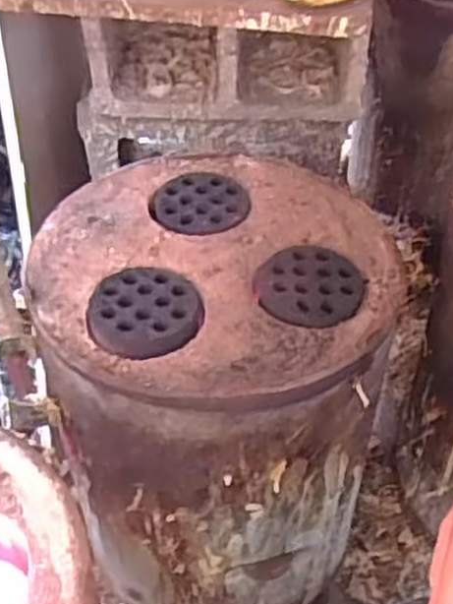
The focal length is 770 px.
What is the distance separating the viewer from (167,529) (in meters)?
0.804

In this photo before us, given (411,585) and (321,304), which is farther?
(411,585)

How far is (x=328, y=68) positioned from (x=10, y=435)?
2.426 ft

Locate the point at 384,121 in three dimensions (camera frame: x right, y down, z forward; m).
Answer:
(0.308, -0.349, 1.514)

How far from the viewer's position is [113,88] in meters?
1.104

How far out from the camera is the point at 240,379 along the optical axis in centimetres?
66.6

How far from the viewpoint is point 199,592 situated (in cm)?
89.0

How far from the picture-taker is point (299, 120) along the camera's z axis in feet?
3.661

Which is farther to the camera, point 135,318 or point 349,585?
point 349,585

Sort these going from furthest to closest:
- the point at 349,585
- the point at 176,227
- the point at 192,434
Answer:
the point at 349,585 → the point at 176,227 → the point at 192,434

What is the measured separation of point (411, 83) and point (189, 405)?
0.999 m

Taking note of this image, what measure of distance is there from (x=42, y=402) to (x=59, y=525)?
21.9 cm

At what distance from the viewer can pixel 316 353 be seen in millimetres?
695

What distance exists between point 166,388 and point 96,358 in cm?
7.8

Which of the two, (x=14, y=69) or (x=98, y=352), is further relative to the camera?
(x=14, y=69)

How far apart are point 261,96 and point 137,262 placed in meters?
0.434

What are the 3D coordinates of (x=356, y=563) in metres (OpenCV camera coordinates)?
(0.178, 0.360, 1.038)

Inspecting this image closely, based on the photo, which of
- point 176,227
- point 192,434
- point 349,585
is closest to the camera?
point 192,434

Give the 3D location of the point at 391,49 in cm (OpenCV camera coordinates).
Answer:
(30.3, -46.0, 143.3)

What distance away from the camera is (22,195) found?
3.850 feet

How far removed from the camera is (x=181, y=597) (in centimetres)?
90.4

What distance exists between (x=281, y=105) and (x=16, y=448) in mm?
674

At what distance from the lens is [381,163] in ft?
5.219
